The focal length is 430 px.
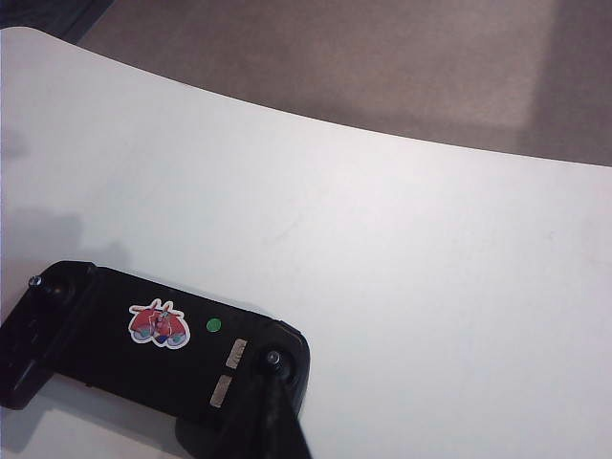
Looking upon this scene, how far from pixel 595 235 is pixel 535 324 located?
0.310 ft

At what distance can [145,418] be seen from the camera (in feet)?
1.023

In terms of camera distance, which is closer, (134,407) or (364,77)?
(134,407)

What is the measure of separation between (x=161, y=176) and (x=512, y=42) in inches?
61.00

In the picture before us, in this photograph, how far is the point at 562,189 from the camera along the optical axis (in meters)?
0.373

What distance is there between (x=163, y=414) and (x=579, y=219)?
35.8 cm

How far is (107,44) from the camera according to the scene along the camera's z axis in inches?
65.39

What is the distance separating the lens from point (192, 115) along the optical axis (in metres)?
0.430

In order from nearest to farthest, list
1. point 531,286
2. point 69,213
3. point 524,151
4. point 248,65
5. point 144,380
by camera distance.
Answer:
point 144,380 < point 531,286 < point 69,213 < point 524,151 < point 248,65

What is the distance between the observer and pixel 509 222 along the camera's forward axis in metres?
0.363

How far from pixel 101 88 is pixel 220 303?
0.283 m

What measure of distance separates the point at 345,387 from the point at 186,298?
13.3 cm

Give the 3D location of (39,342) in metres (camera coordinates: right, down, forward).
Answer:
(-0.186, 0.078, 0.299)

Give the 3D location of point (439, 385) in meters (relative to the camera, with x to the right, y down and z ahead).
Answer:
(0.091, 0.112, 0.311)

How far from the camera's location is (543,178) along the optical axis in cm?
37.8

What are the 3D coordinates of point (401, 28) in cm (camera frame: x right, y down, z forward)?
(33.0, -73.5, 160.7)

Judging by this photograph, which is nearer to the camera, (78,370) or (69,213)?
(78,370)

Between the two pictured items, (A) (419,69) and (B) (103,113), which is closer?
(B) (103,113)

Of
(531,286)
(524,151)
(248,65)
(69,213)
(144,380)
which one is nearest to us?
(144,380)

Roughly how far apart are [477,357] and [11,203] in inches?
16.45

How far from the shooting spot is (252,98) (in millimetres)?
1506

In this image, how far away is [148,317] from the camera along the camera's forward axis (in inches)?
12.34

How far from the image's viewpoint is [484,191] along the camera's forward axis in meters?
0.376
